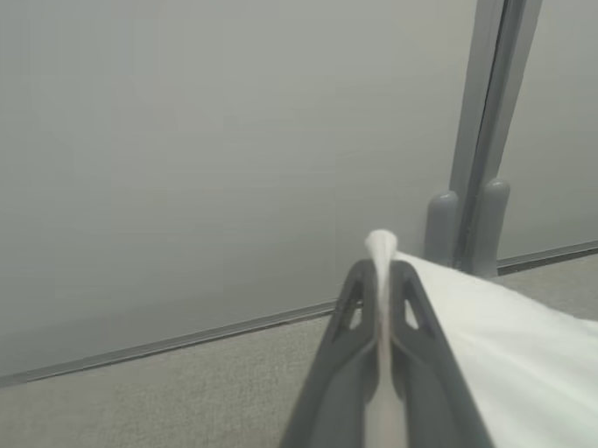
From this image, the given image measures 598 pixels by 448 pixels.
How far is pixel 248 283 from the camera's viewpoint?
508 millimetres

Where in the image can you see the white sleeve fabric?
[575, 415]

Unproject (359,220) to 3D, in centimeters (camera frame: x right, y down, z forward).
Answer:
(6.4, -0.4, 46.7)

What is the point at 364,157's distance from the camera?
0.407 metres

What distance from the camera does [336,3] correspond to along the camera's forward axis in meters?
0.307

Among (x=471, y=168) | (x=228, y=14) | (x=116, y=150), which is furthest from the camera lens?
(x=471, y=168)

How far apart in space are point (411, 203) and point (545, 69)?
19.2cm

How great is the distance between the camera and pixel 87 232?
0.426 meters

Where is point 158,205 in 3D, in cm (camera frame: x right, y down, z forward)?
(-12.2, -1.7, 41.4)

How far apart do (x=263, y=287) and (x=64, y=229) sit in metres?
0.199

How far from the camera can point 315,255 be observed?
49.3 centimetres

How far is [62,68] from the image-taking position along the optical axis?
0.322 m

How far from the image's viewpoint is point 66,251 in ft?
1.440

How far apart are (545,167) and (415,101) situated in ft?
0.707

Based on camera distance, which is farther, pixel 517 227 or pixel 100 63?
pixel 517 227

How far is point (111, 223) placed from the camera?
1.385 feet

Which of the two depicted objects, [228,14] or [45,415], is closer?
[45,415]

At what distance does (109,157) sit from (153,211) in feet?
0.211
